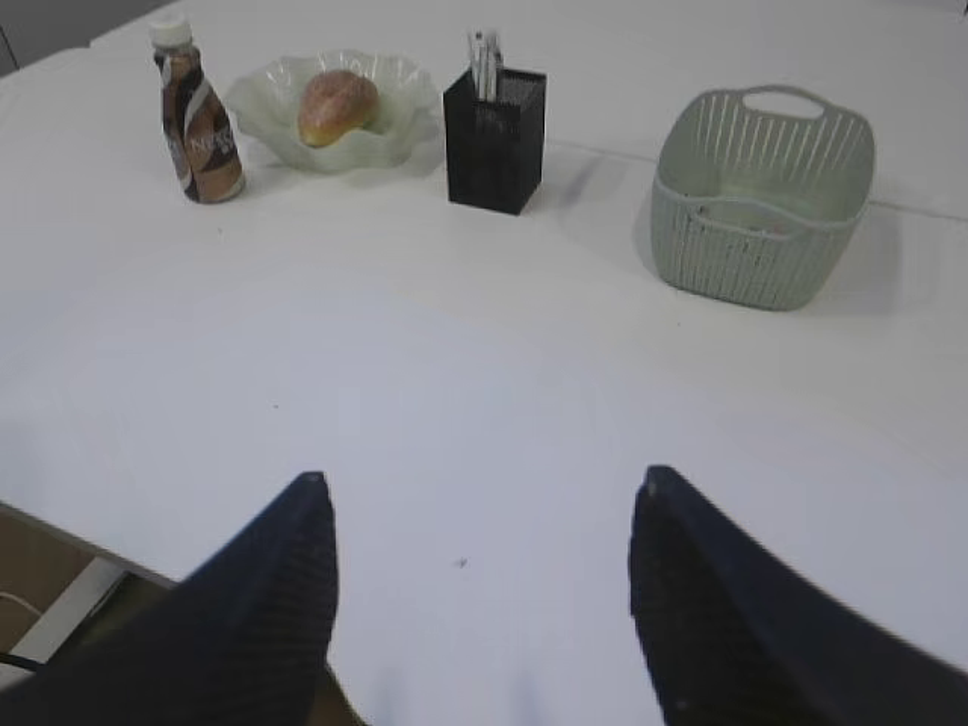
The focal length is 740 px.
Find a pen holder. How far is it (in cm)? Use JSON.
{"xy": [495, 136], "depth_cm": 64.4}
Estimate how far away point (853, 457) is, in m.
0.471
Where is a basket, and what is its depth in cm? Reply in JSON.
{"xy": [778, 220], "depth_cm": 52.1}
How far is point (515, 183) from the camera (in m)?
0.667
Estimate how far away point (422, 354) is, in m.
0.547
